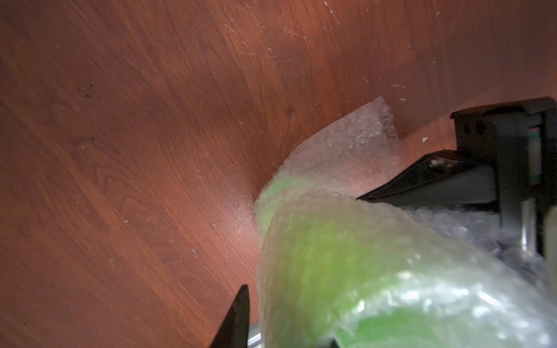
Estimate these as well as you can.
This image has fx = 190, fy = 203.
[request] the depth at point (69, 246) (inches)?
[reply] 7.8 in.
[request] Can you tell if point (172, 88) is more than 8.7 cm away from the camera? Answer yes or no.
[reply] Yes.
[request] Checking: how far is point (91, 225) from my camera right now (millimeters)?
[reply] 196 mm.
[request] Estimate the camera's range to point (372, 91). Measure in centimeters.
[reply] 20.3 cm.
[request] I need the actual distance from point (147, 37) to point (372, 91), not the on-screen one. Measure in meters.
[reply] 0.213 m.
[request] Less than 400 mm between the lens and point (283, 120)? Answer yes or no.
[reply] Yes.
